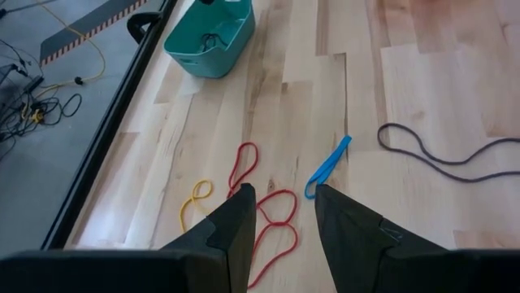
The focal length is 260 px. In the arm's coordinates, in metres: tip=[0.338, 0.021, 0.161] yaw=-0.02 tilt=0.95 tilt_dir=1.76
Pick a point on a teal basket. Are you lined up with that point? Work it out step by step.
Teal basket: at (208, 37)
Spot straight below the gripper: (325, 263)
Error right in the picture ≈ -0.155 m
Error up in the picture ≈ 0.378 m
Picture right, in the arm's axes = (cos(yaw), sin(yaw)) = (cos(-0.02), sin(-0.02)) = (1.000, -0.020)
Picture up, in the arm's axes = (-sin(yaw), cos(yaw)) = (0.020, 1.000)
Move = error right * picture right + error up * picture up = -0.155 * (1.000, -0.020) + 0.378 * (0.020, 1.000) = (-0.147, 0.381) m
New position = tip + move = (0.338, 0.021) + (-0.147, 0.381) = (0.191, 0.402) m
Length of the move = sqrt((-0.147)^2 + 0.381^2) = 0.408 m
Lined up (within 0.02 m)? 0.408 >= 0.02, so no
